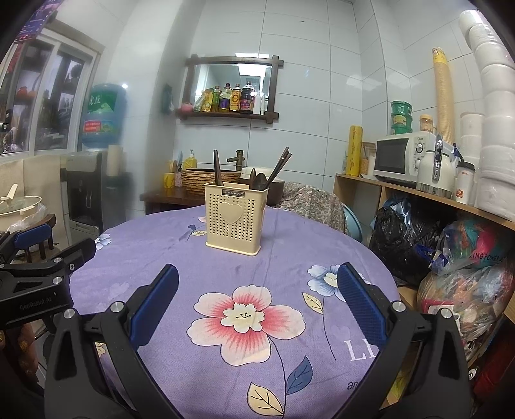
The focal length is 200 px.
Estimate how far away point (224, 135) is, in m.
1.384
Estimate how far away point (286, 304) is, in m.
0.293
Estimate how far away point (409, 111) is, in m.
0.799
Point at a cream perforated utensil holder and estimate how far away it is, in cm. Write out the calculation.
Location: (235, 208)
Edge pixels: (206, 214), (262, 222)
Size in pixels = sqrt((262 - 206)^2 + (222 - 214)^2) = 57 px
Physical size: about 13.4 cm
Depth = focal length * physical size / size in pixels = 200 * 13.4 / 57 = 47.0 cm
